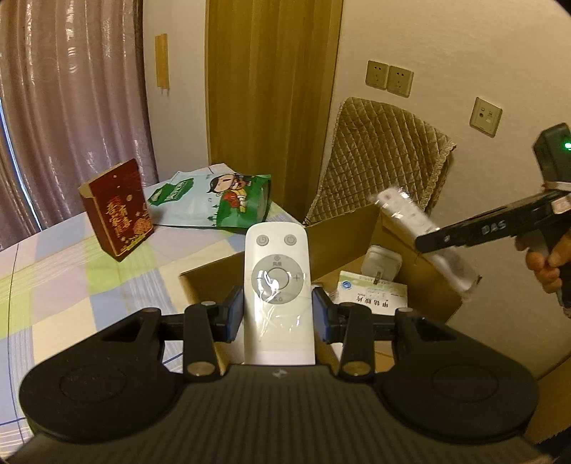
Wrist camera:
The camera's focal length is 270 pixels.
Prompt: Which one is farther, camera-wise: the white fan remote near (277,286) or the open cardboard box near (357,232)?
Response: The open cardboard box

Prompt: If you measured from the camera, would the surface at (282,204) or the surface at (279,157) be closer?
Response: The surface at (279,157)

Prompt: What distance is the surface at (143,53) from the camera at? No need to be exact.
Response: 97cm

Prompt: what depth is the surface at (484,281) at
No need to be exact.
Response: 66cm

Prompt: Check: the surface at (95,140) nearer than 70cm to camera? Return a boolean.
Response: False

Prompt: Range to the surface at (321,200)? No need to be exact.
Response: 102cm

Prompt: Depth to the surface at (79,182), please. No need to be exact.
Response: 116cm

